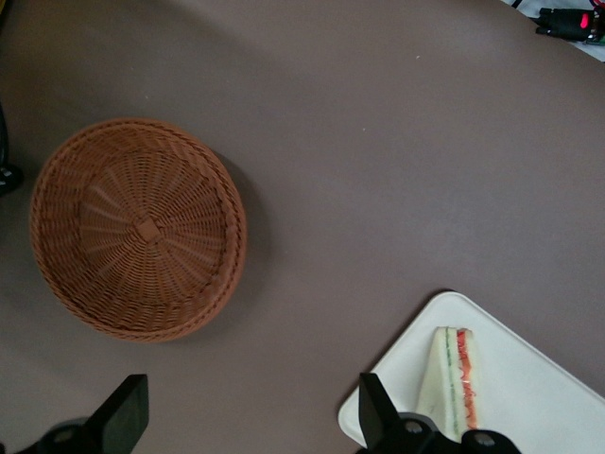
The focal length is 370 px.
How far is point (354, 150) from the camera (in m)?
0.49
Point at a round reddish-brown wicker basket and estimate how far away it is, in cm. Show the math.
Pixel: (137, 219)
Endpoints: (138, 119), (138, 340)
Span in the image = 340 - 119 = 221 px
True span ≈ 28.8 cm
Distance from the camera = focal length * true span / span in the image = 370 * 28.8 / 221 = 48.2 cm
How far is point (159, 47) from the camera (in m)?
0.49
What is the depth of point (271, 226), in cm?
50.8
